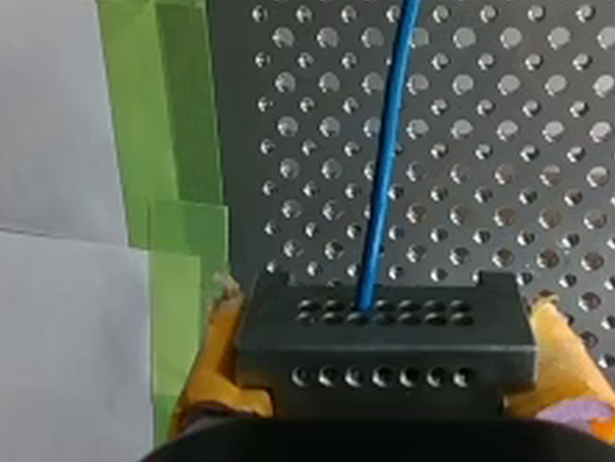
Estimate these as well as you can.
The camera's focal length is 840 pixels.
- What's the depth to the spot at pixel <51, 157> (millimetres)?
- Around 418 mm.
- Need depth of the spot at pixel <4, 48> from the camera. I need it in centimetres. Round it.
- Around 40 cm.
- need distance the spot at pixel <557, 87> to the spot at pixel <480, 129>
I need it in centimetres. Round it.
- Around 4 cm.
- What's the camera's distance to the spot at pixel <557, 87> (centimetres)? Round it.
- Around 35 cm.
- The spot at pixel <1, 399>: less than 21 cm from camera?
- No.
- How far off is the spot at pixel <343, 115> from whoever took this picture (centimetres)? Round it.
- Around 38 cm.
